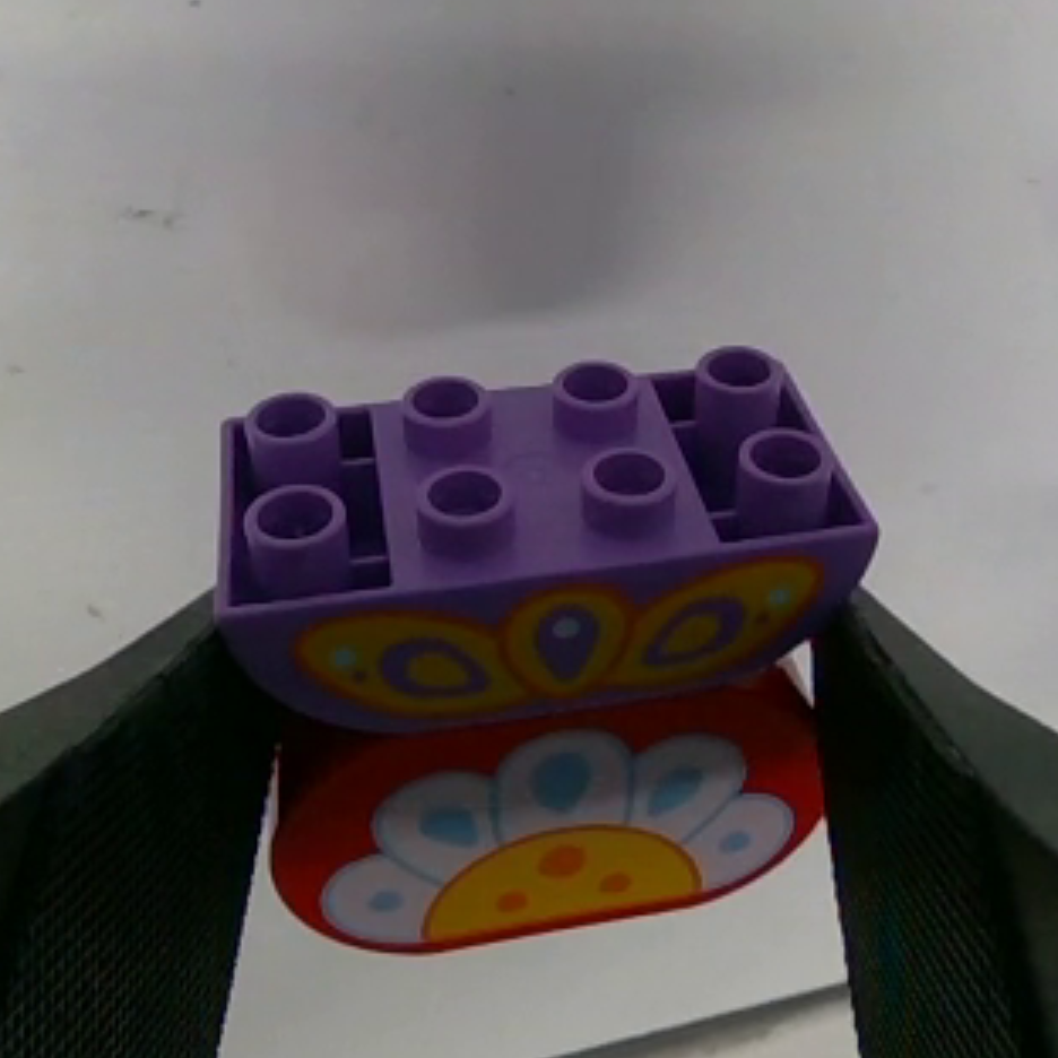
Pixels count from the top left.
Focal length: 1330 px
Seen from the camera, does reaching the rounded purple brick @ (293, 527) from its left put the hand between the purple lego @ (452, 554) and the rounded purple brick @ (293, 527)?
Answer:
no
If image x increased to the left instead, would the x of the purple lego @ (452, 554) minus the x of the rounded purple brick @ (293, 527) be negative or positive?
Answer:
negative
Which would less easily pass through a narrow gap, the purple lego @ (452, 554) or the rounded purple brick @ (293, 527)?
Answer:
the purple lego
